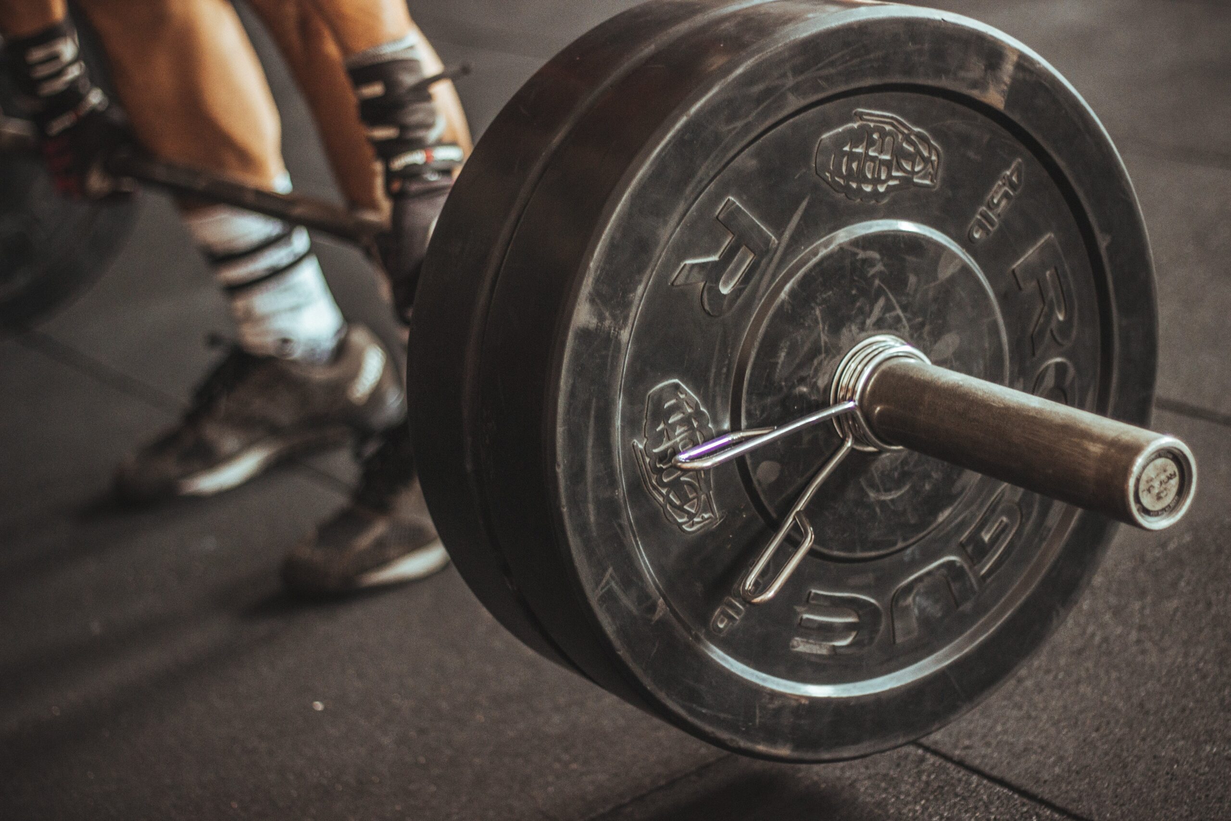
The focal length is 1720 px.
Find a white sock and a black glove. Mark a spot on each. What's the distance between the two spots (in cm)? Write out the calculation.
White sock: pixel (270, 283), depth ≈ 158.4 cm
Black glove: pixel (404, 157), depth ≈ 120.6 cm
Gap across the image ≈ 18.0 cm
Depth gap = 158.4 − 120.6 = 37.8 cm
Distance = √(gap across the image² + depth gap²) = √(18.0² + 37.8²) = 41.9 cm
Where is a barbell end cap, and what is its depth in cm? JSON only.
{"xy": [1162, 484], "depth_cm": 88.4}
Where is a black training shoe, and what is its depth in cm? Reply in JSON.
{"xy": [266, 419], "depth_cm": 163.3}
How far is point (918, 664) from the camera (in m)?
1.036
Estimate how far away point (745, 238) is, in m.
0.942
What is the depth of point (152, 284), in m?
2.254
